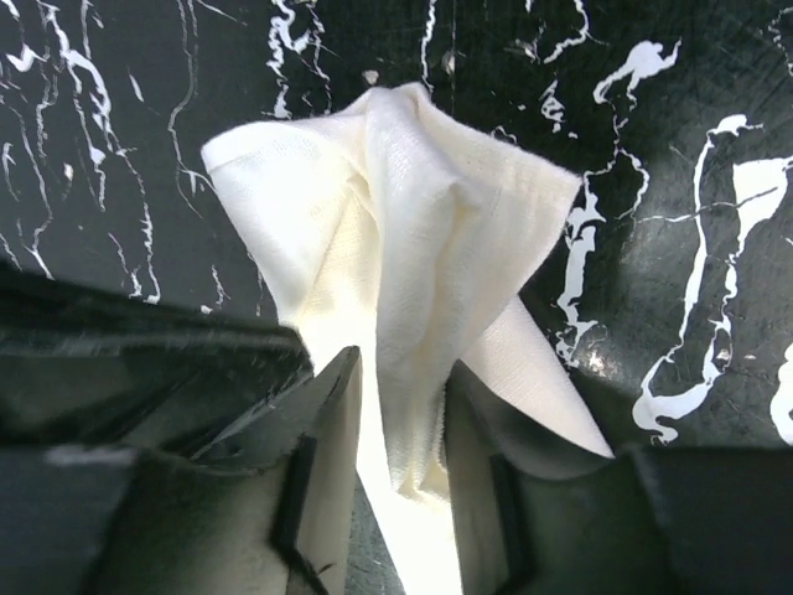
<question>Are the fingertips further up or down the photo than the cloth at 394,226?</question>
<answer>down</answer>
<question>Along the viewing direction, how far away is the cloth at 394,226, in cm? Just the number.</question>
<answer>12.4</answer>
